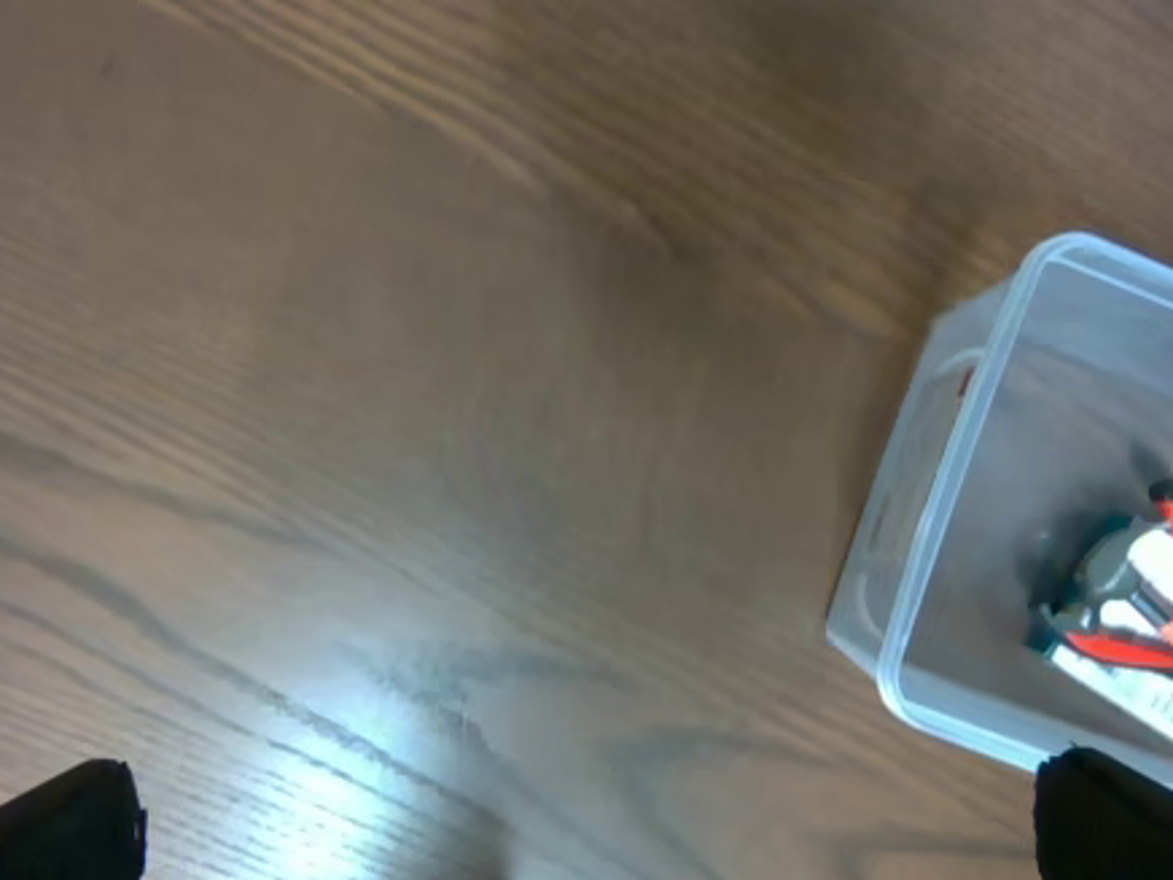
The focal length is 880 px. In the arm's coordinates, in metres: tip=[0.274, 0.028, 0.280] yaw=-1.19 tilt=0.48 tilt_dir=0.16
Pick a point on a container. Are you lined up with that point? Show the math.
Container: pixel (1109, 375)
Where the gripper would land: (535, 573)
Gap right in the picture ≈ 0.267 m
Gap up in the picture ≈ 0.094 m
Picture right, in the arm's axes = (cos(yaw), sin(yaw)) = (cos(-1.19), sin(-1.19)) = (0.372, -0.928)
Picture up, in the arm's axes = (-sin(yaw), cos(yaw)) = (0.928, 0.372)
Move = gap right × picture right + gap up × picture up = 0.267 × (0.372, -0.928) + 0.094 × (0.928, 0.372) = (0.187, -0.213) m
New position = tip + move = (0.274, 0.028) + (0.187, -0.213) = (0.461, -0.185) m
Length of the move = √(0.187² + (-0.213)²) = 0.283 m
Lined up (within 0.02 m)? 0.283 ≥ 0.02, so no
